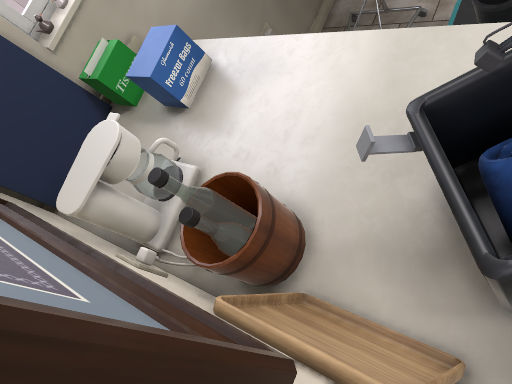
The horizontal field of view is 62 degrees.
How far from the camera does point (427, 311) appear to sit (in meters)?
0.686

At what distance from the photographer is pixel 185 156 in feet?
3.877

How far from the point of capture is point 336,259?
31.87 inches

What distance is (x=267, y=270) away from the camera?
2.609 ft

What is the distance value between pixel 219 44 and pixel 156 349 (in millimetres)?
1228

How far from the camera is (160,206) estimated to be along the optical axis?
1.110m

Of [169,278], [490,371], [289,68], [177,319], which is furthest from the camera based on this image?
[289,68]

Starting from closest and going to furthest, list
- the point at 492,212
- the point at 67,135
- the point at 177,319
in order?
the point at 177,319, the point at 492,212, the point at 67,135

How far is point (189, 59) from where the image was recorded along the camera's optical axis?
122.4cm

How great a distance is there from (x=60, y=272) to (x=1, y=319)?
8.42 inches

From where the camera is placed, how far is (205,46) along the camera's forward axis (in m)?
1.340

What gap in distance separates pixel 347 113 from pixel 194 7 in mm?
1096

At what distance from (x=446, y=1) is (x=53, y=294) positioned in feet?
7.321

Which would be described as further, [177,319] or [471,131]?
[471,131]

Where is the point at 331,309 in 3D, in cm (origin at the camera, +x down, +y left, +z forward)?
(21.0, -13.5, 76.4)

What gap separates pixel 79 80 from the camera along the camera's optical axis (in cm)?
145.2

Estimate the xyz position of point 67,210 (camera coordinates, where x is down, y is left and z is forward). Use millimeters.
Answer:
(40, 406, 919)

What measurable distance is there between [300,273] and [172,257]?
1.196 feet

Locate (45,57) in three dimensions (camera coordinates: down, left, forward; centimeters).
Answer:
(-42.8, 67.0, 135.8)

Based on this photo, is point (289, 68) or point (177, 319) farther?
point (289, 68)

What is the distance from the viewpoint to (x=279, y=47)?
114.1 centimetres

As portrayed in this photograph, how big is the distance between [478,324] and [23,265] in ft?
2.032

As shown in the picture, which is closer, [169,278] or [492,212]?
[492,212]
